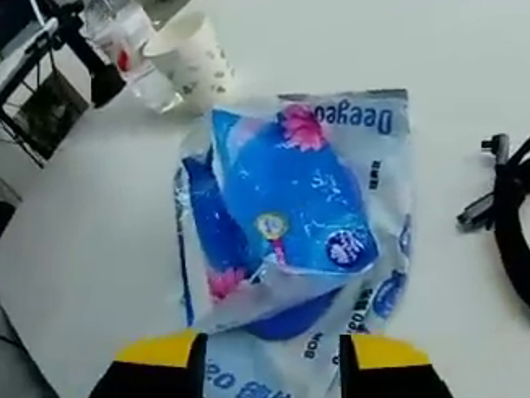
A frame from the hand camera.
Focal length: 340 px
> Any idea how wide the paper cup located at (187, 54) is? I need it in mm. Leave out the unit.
53
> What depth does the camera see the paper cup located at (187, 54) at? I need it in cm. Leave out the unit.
26.9
